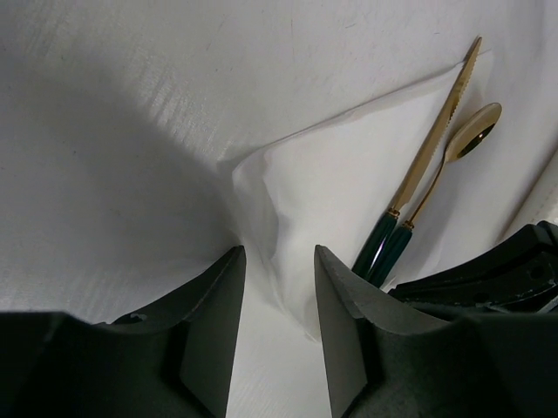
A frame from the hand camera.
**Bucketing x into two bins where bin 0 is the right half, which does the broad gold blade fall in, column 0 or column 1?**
column 0

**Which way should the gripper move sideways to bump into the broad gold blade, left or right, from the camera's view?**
right

